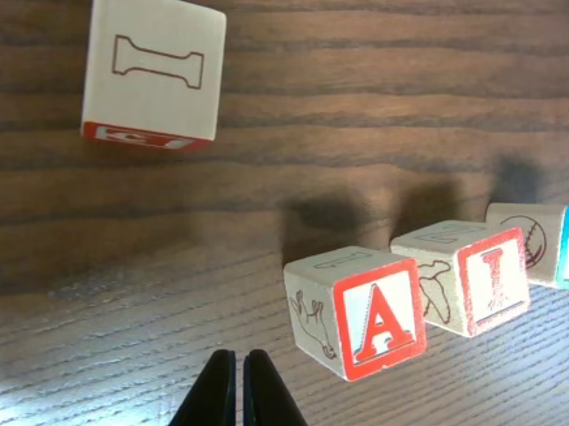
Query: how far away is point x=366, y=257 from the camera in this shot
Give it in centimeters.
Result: 13.3 cm
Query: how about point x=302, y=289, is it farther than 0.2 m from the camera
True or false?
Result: False
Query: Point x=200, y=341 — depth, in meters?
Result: 0.130 m
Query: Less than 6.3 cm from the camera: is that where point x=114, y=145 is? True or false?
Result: False
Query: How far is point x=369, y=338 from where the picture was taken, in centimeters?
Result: 12.1 cm
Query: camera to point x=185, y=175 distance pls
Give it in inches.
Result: 4.9 in
